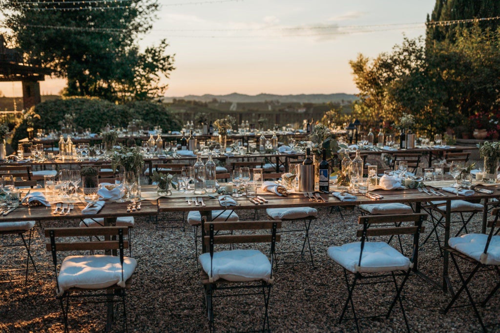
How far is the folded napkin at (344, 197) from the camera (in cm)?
407.4
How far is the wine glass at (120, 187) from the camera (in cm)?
429.3
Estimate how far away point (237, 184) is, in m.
4.258
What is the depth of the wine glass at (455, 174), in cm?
454.7
